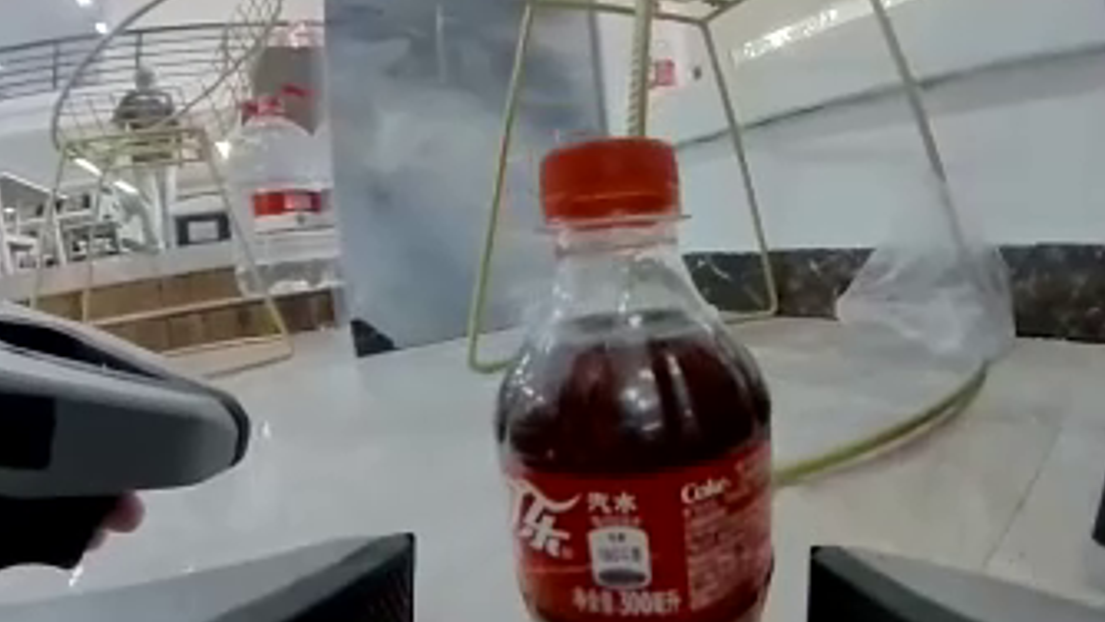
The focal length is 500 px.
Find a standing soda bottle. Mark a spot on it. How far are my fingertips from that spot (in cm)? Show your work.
Where the fingertips would meet: pixel (565, 536), depth ≈ 10.7 cm
Standing soda bottle: pixel (630, 431), depth ≈ 8.1 cm
Forward = object depth − fingertip depth = 8.1 − 10.7 = -2.6 cm
Right of the fingertips ≈ 1.3 cm
Down from the fingertips ≈ -3.1 cm
Total distance = √(forward² + right² + down²) = √((-2.6)² + 1.3² + (-3.1)²) = 4.2 cm
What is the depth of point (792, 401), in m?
0.373
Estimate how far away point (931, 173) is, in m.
0.423
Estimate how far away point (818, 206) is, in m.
0.626
